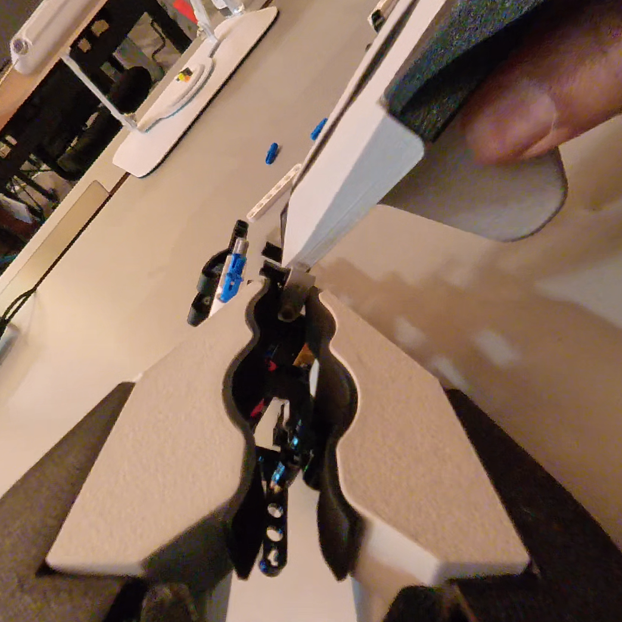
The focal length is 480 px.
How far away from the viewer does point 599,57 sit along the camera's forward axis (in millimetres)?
93

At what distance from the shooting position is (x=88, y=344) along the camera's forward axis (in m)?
0.368

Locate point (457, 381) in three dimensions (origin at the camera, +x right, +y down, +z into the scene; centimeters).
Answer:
(5.1, 2.6, 16.7)

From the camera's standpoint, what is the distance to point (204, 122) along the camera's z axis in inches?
18.84

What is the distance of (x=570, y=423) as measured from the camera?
138 millimetres

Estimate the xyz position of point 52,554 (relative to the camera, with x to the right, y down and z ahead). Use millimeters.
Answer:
(-35, 33, 62)

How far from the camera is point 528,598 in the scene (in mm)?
59

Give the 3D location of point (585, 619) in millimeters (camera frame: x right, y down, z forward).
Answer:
(33, 38, 56)

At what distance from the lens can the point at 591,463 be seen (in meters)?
0.129

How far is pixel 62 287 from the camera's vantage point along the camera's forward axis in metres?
0.478

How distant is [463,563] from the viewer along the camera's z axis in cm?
6.3

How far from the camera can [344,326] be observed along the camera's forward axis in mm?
116
